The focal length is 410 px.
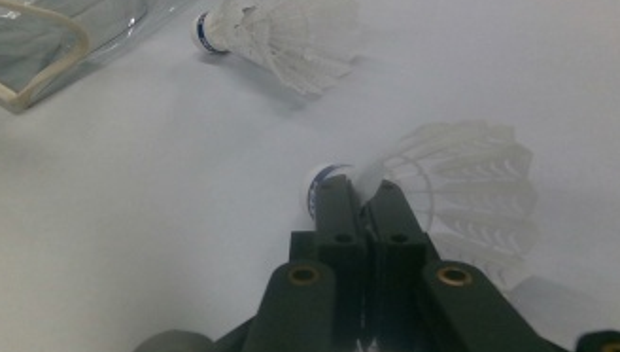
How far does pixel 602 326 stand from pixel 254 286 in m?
0.114

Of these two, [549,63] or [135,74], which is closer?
[549,63]

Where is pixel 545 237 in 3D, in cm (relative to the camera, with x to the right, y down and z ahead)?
(8.1, 2.1, 13.9)

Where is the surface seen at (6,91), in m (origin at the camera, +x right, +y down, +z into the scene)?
(-0.213, -0.059, 0.290)

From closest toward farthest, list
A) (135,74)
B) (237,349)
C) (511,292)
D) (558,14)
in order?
1. (237,349)
2. (511,292)
3. (558,14)
4. (135,74)

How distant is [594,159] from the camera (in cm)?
15.9

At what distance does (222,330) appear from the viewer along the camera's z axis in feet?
0.468

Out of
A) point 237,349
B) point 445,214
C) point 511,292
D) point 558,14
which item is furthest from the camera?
point 558,14

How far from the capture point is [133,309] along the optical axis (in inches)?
6.30

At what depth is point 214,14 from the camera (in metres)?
0.253

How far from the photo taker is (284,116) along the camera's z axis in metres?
0.218

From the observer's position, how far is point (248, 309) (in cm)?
14.9

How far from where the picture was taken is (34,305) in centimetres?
17.2

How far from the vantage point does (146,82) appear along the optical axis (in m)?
0.273

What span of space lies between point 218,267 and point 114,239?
0.057m

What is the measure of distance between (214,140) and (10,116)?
0.556 feet

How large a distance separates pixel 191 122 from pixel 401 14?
0.148 meters

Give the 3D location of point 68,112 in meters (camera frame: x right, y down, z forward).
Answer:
(-0.157, -0.041, 0.269)

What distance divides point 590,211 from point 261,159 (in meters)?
0.138

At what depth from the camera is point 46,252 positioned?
191 mm

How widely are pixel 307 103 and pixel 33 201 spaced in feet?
0.505

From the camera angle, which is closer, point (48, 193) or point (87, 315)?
point (87, 315)

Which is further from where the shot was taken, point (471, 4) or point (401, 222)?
point (471, 4)
